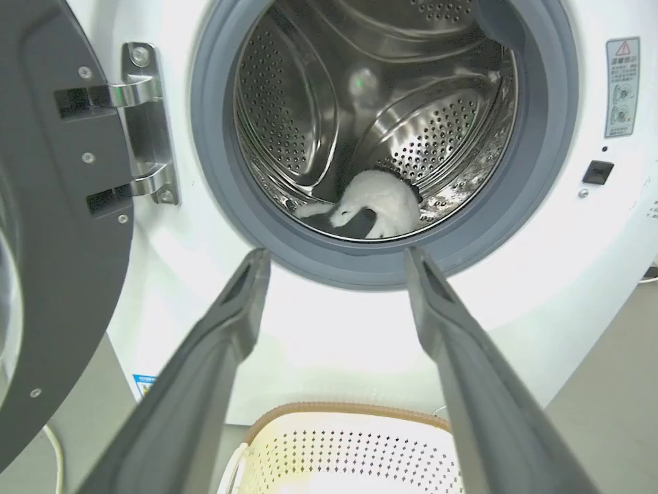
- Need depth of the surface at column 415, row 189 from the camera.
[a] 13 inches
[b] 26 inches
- b
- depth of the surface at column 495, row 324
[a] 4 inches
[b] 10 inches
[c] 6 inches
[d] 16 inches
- d
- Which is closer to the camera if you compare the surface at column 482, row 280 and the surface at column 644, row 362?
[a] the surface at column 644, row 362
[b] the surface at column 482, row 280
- b
